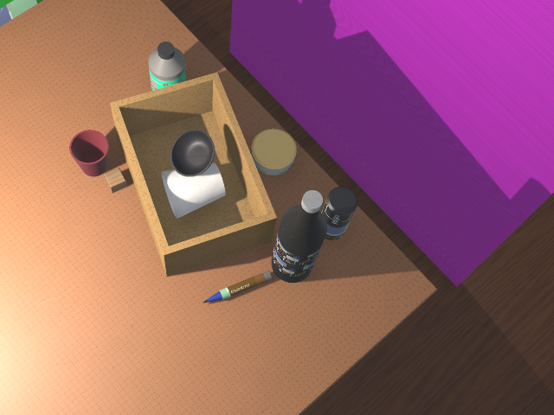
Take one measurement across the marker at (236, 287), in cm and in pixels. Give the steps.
Physical size: about 12.6 cm
Opposite edges: (203, 302), (270, 274)
Size in the image = sqrt((270 - 203)^2 + (302 - 274)^2) = 73 px
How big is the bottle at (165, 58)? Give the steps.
Physical size: about 8.2 cm
Opposite edges: (164, 41), (169, 84)
Size in the image = sqrt((169 - 164)^2 + (84 - 41)^2) = 43 px
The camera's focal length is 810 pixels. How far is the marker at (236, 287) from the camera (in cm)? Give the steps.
Depth = focal length * physical size / size in the image = 810 * 12.6 / 73 = 139.8 cm
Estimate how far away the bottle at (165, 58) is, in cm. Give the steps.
Depth = focal length * physical size / size in the image = 810 * 8.2 / 43 = 154.5 cm
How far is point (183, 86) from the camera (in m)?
1.453
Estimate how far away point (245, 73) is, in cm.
245.9
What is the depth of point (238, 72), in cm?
246.0
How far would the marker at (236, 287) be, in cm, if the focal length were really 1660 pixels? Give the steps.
Depth = focal length * physical size / size in the image = 1660 * 12.6 / 73 = 286.5 cm
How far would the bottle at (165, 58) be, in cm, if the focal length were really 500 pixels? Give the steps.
Depth = focal length * physical size / size in the image = 500 * 8.2 / 43 = 95.3 cm
